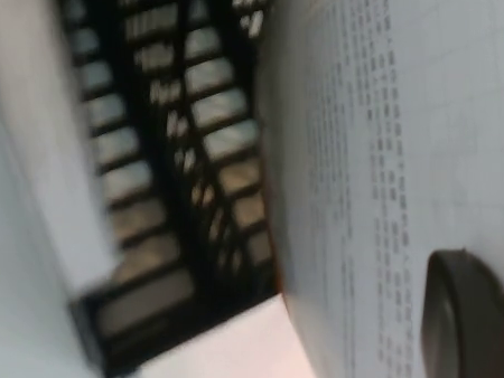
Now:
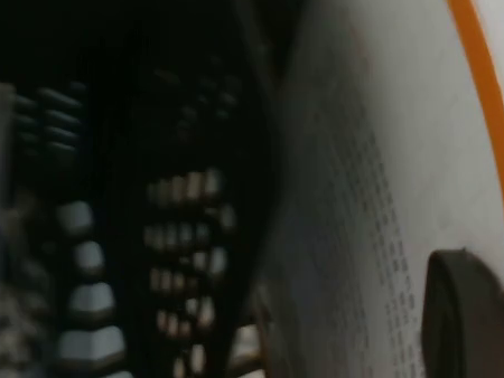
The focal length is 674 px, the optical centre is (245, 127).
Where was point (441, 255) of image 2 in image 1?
on the gripper
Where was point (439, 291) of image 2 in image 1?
on the gripper
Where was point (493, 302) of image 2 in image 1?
on the gripper
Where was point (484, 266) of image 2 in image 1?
on the gripper
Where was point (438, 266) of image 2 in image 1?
on the gripper
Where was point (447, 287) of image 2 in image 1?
on the gripper
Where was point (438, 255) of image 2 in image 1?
on the gripper
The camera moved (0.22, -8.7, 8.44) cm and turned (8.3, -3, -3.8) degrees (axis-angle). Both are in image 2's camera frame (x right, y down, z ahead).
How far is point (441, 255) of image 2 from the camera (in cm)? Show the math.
In image 1: it moves with the camera, so can't triangulate
Depth by eye ~ 10.8 cm
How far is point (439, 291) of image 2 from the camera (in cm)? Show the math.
In image 1: it moves with the camera, so can't triangulate
Depth by eye ~ 10.2 cm
